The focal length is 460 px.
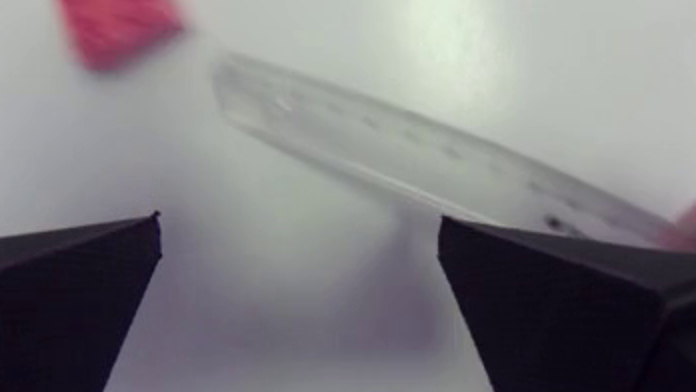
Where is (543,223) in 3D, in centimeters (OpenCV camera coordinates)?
(6.5, 1.1, 14.4)

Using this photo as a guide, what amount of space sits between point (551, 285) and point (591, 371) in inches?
0.63

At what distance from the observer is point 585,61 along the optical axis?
13.7 centimetres

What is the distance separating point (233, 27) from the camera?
0.409ft

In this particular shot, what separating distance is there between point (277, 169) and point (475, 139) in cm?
6.1

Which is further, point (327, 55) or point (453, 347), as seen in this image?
point (453, 347)

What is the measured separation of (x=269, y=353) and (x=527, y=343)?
0.09 meters

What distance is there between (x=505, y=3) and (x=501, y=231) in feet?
0.27

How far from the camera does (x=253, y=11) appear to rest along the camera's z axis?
4.89 inches

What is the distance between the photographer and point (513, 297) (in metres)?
0.08

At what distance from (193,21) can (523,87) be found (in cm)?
10.6

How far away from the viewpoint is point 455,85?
0.438 feet

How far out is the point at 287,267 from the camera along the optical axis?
0.455ft

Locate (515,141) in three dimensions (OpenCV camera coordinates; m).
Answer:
(0.054, -0.016, 0.139)

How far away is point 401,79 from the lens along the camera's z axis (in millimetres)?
132

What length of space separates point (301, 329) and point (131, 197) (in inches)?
2.68

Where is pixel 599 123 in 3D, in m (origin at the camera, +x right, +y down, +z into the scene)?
(0.088, -0.022, 0.141)

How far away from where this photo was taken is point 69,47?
120 mm

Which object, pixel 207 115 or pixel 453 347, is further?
pixel 453 347

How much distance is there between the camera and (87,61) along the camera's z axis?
111 mm
